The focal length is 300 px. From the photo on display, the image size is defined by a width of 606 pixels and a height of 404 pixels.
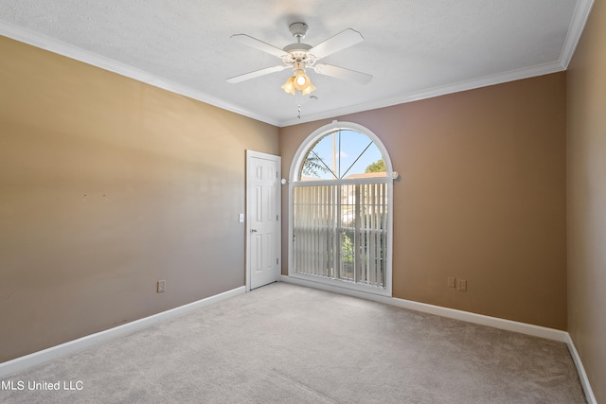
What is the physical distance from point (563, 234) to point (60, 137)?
449cm

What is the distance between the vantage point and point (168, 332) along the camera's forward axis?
292 centimetres

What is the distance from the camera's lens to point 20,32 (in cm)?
225

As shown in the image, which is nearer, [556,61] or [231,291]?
[556,61]

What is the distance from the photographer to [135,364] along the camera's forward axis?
2.35m

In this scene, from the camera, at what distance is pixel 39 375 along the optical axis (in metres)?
2.21

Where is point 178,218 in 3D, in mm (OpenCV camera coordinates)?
(-1408, 182, 3389)

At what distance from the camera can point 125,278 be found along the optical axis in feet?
9.54

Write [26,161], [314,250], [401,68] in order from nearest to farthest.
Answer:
[26,161]
[401,68]
[314,250]

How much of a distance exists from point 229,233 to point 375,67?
2640mm

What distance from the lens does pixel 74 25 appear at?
7.19ft

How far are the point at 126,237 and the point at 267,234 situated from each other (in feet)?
6.82

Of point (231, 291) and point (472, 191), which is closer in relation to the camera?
point (472, 191)

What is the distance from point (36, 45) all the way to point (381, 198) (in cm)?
366

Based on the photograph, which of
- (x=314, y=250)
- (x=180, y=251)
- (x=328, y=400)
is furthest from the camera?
(x=314, y=250)

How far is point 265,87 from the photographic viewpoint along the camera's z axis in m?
3.34

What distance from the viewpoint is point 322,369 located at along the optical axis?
231cm

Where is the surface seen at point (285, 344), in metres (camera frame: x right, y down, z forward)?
(-0.16, 1.28, 2.69)

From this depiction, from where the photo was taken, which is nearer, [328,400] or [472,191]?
[328,400]

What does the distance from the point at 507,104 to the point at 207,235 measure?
3.60 meters

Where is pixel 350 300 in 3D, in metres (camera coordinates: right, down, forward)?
(0.62, 1.29, 3.91)

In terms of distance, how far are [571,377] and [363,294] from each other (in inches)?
84.5

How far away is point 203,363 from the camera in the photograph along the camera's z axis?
2371mm
